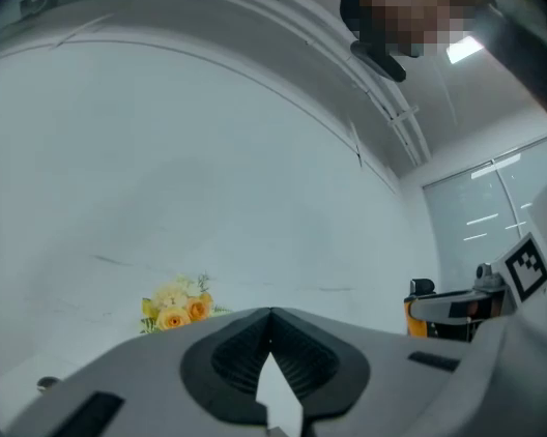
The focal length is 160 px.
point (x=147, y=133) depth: 38 cm
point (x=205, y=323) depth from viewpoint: 7 cm
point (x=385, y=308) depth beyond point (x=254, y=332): 74 cm
